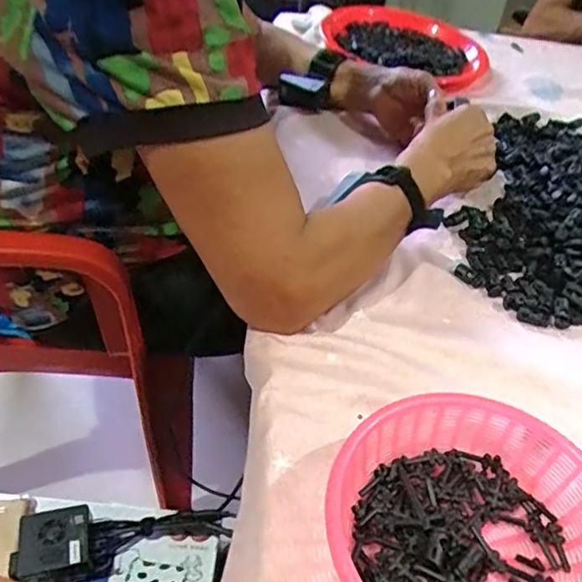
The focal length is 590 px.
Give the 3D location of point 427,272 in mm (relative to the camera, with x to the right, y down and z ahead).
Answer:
(129, -17, 551)

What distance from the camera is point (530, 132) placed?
0.758 metres

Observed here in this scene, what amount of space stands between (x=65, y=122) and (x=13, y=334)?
32.8 centimetres

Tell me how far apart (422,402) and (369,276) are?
0.170m

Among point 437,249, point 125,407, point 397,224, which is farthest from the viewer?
point 125,407

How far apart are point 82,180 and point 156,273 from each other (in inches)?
4.74

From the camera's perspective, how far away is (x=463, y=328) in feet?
1.622

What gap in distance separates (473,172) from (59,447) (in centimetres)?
74.4

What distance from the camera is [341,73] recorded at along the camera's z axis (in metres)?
0.763

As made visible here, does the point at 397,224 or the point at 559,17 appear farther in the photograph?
the point at 559,17

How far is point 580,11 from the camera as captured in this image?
1.273 meters

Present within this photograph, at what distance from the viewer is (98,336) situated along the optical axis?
63.1 cm

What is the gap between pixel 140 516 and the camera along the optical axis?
2.445ft

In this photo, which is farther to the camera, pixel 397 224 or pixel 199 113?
pixel 397 224

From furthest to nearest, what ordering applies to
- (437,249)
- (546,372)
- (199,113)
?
1. (437,249)
2. (546,372)
3. (199,113)

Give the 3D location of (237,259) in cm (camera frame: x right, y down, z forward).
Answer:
(-4.0, -2.4, 44.1)

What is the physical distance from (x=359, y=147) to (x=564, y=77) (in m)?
0.466

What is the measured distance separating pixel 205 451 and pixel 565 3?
3.894 feet

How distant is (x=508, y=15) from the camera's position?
2218 millimetres

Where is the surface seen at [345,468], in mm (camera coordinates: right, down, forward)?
(31, 102, 333)

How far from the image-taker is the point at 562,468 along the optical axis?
0.367m

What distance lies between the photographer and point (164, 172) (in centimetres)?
41.8

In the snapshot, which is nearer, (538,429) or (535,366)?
(538,429)
